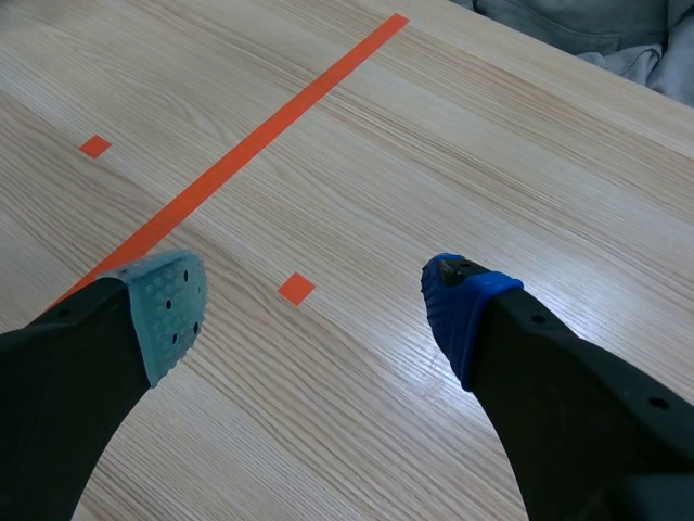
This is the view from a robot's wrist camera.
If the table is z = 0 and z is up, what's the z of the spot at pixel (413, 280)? about 0 millimetres
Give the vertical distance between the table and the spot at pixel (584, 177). about 0 millimetres
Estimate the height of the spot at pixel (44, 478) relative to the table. about 192 millimetres
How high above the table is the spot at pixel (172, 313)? about 170 millimetres
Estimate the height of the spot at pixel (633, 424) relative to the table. about 215 millimetres
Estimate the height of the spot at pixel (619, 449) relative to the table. about 211 millimetres
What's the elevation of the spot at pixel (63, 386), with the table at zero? about 197 millimetres
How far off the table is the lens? about 280 millimetres
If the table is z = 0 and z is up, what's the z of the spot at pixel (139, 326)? about 180 millimetres
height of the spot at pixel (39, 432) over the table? about 198 millimetres
